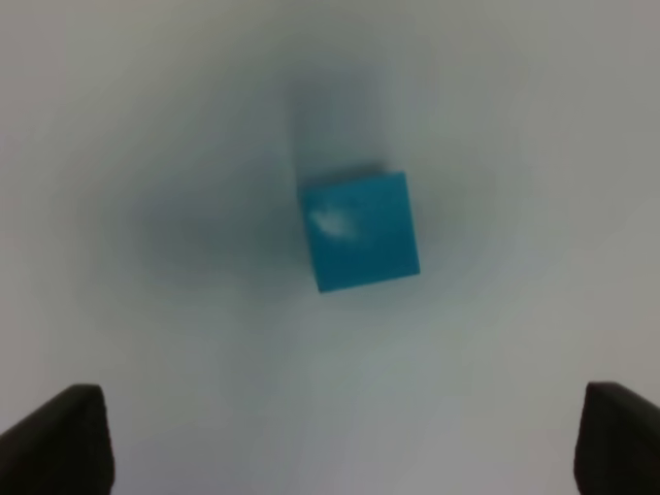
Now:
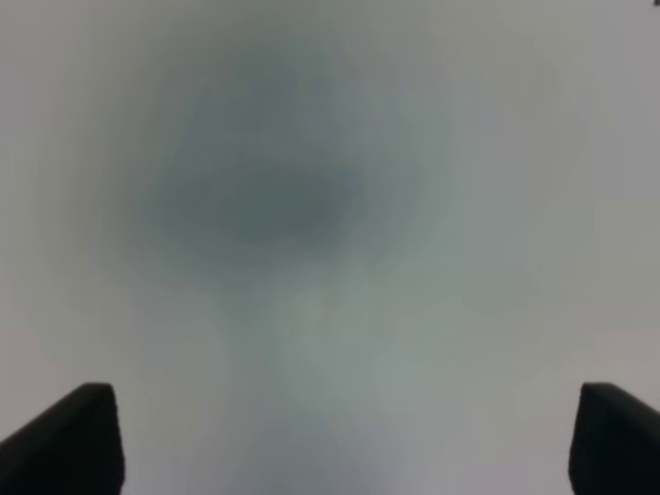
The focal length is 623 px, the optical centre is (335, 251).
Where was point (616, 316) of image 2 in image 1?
[463, 250]
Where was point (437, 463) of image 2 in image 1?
[253, 465]
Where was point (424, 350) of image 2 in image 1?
[209, 326]
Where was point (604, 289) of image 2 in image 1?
[441, 217]
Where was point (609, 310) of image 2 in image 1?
[453, 244]
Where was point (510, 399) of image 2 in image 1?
[338, 373]
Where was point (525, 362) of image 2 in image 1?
[349, 324]
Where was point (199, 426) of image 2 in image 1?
out of view
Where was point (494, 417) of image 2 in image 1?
[320, 398]
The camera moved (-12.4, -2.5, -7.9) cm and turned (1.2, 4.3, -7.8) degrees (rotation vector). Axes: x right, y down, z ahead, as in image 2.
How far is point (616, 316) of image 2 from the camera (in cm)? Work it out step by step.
In image 1: (463, 250)
Lens distortion: small
Corrected for the turn = (463, 250) rotated by (-1.2, -4.3, 7.8) degrees = (413, 277)
Shift in x = 413 - 616 = -203 px
Pixels from centre = 413 - 335 = 78 px
Depth = (focal length × move right - pixels from centre × move ahead) / shift = (623 × (-12.4) - 78 × (-7.9)) / (-203) = (-7725.2 - (-616.2)) / (-203) = -7109 / (-203) = 35.0 cm
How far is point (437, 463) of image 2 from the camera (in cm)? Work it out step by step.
In image 1: (253, 465)
Lens distortion: small
Corrected for the turn = (253, 465) rotated by (-1.2, -4.3, 7.8) degrees = (174, 466)
Shift in x = 174 - 437 = -263 px
Pixels from centre = 174 - 335 = -161 px
Depth = (focal length × move right - pixels from centre × move ahead) / shift = (623 × (-12.4) - (-161) × (-7.9)) / (-263) = (-7725.2 - 1271.9) / (-263) = -8997.1 / (-263) = 34.2 cm
